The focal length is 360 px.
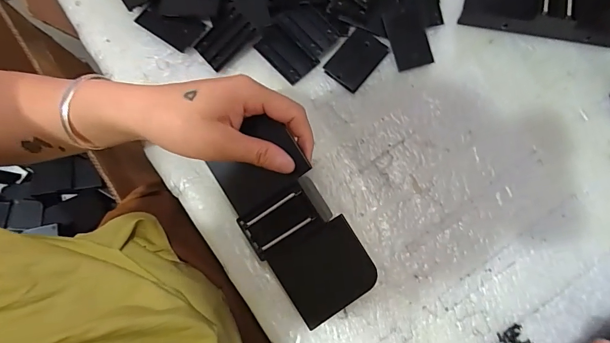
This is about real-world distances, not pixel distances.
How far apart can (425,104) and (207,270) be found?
311mm

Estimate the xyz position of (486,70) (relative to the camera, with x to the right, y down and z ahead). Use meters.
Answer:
(0.174, -0.096, 0.339)

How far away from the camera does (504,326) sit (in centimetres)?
28.3

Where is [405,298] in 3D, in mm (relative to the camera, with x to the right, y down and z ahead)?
(85, 107, 295)

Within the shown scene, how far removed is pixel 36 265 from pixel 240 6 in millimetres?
264

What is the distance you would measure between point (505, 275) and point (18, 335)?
1.103 ft

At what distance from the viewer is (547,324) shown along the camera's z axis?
0.281m

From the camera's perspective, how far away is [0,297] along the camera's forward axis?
202mm

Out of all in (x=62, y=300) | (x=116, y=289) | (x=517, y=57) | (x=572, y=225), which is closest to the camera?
(x=62, y=300)

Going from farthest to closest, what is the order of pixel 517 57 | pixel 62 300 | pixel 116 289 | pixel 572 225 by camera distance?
pixel 517 57 → pixel 572 225 → pixel 116 289 → pixel 62 300

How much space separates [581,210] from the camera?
0.302 metres

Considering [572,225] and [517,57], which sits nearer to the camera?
[572,225]

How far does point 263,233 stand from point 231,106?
0.096m

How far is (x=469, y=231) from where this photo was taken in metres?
0.305

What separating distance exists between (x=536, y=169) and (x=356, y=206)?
0.166 m

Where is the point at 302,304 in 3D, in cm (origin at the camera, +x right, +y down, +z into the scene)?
(-0.1, 10.3, 27.8)

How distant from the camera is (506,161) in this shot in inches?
12.46

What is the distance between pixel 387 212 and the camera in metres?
0.312

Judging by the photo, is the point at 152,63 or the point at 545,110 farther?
the point at 152,63

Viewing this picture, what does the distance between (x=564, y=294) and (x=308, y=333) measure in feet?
0.715

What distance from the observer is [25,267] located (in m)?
0.223

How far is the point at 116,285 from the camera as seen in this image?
26.7cm
